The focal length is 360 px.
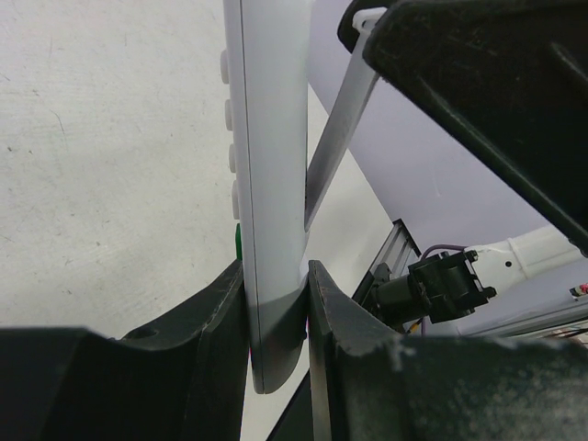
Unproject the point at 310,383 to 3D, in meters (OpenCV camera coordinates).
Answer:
(0.018, 0.156, 0.353)

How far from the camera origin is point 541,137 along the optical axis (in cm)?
7.9

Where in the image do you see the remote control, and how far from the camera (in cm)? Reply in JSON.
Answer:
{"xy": [266, 138], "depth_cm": 8.5}

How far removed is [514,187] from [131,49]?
388 mm

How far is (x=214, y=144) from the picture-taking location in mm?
398

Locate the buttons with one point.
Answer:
(229, 118)

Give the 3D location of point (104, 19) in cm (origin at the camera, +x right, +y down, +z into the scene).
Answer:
(-18.3, -20.0, 34.8)

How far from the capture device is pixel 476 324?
761mm

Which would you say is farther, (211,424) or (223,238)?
(223,238)

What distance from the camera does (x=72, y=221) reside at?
23.9 cm

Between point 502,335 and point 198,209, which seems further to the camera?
point 502,335

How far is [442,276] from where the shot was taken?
442mm

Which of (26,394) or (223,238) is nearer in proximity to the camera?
(26,394)

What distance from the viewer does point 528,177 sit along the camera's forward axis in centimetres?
8.2

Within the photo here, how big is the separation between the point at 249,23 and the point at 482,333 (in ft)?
2.672

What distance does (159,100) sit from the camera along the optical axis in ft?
1.181

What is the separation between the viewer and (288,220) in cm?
9.7

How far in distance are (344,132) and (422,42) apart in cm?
3.5

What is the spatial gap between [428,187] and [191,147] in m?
0.526
